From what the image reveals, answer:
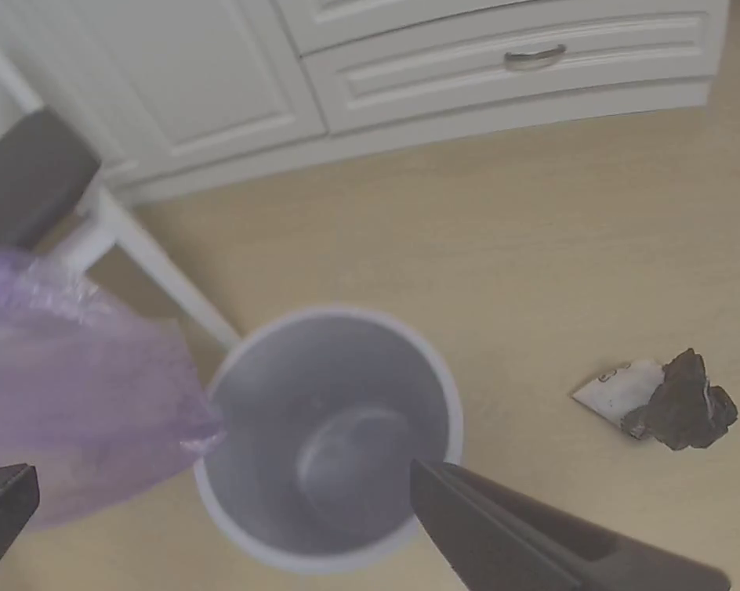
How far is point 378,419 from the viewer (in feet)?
1.826

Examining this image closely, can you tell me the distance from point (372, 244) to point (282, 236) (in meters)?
0.182

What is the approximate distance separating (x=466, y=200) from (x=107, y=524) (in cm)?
81.8

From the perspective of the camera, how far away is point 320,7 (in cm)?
56.0

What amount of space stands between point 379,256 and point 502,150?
328mm

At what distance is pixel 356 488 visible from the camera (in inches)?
20.56

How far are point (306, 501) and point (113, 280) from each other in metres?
0.671

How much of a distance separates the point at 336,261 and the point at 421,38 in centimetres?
40.4

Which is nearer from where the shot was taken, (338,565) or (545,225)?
(338,565)

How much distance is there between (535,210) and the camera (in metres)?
0.695

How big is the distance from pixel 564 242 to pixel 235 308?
55.9 centimetres

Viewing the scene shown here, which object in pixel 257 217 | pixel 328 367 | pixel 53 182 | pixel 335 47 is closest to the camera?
pixel 53 182

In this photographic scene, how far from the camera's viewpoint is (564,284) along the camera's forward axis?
61.7cm

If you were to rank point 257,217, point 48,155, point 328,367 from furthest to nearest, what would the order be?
point 257,217, point 328,367, point 48,155

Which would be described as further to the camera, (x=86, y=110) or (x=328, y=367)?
(x=86, y=110)

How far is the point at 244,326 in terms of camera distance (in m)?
0.681

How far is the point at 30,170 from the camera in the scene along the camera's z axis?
0.298m

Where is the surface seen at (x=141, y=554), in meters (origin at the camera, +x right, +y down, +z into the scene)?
(-0.307, 0.403, 0.485)

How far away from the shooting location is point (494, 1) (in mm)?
567

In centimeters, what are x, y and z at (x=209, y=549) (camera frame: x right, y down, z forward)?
(-19.6, 36.2, 48.7)

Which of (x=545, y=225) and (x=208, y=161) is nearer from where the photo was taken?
(x=545, y=225)

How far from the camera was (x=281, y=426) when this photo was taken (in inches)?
18.82

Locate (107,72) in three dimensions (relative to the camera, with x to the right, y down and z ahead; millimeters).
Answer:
(-470, -437, 593)
